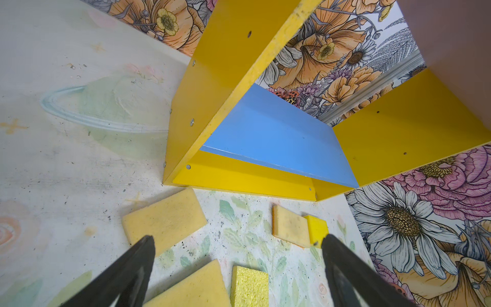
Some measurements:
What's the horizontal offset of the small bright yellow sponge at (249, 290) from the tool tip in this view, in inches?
Looks like 0.8 inches to the right.

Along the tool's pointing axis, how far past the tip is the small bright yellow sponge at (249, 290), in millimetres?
Around 107 millimetres to go.

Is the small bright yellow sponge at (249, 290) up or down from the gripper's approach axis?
It's down in the gripper's frame.

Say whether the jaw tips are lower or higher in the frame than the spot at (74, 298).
In the frame, the jaw tips appear higher than the spot at (74, 298).

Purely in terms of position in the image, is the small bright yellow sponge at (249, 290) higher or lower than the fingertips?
In the image, the small bright yellow sponge at (249, 290) appears lower than the fingertips.

